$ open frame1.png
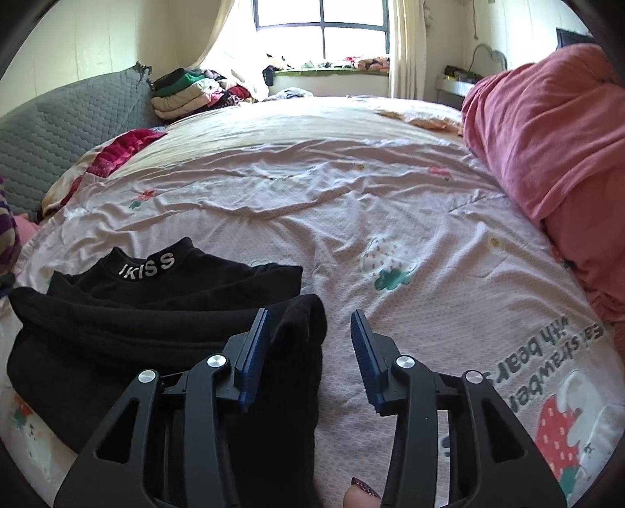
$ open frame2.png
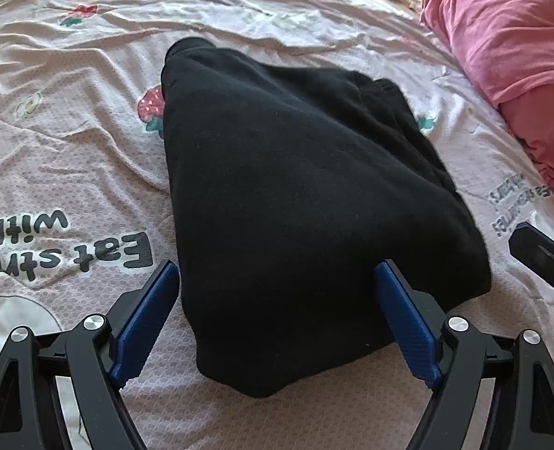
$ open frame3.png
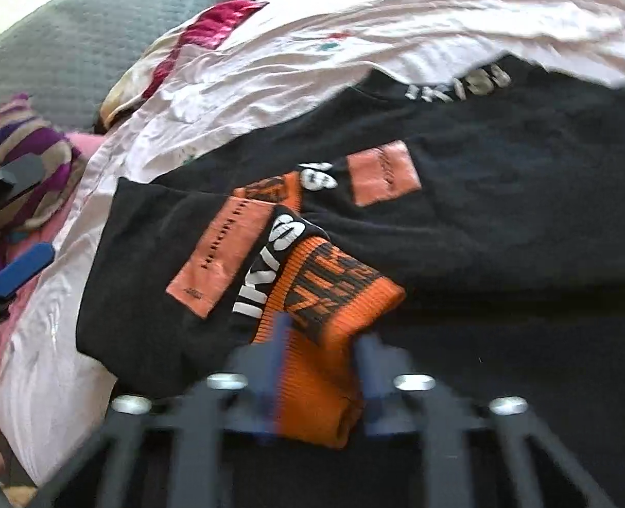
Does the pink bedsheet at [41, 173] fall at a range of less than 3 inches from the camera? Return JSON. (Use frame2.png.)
{"estimate": false}
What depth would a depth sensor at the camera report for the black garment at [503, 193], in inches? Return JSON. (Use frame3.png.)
{"estimate_in": 5.8}
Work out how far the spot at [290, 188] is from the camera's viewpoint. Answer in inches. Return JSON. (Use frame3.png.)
{"estimate_in": 8.1}
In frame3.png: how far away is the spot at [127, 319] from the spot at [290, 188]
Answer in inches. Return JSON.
{"estimate_in": 5.4}
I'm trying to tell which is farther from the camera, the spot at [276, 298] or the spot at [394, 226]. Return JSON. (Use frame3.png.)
{"estimate": "spot at [394, 226]"}
